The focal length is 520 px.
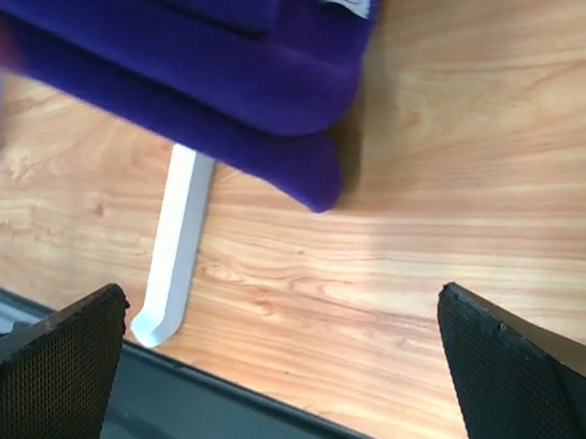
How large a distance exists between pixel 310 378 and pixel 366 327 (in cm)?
5.2

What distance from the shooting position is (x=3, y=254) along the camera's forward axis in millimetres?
712

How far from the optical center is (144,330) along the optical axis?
386 millimetres

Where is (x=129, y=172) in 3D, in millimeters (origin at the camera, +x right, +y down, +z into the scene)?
(-150, -43, 472)

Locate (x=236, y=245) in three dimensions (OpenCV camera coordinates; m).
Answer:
(-0.039, 0.018, 0.359)

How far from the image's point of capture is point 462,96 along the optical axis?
250 millimetres

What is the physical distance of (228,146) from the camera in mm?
231

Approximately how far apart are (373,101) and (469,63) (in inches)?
2.21

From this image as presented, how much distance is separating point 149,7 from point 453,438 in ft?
0.74

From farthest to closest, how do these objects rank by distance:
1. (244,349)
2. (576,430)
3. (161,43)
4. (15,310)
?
(15,310), (244,349), (161,43), (576,430)

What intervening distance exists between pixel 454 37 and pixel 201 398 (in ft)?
0.94

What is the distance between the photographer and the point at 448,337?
0.14 metres

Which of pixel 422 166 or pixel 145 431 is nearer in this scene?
pixel 422 166

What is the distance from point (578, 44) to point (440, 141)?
2.78 inches

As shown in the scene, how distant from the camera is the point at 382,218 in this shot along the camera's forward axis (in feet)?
0.91

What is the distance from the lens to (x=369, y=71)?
11.43 inches

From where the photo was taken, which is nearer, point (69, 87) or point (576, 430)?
point (576, 430)

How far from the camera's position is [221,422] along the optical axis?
13.88 inches

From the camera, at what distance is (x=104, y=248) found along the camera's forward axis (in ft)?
1.63

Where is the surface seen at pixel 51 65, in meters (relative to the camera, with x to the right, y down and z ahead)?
(-0.091, -0.058, 0.192)

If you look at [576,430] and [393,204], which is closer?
[576,430]

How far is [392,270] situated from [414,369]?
0.166ft

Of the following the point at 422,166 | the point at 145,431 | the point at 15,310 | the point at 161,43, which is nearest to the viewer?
the point at 161,43
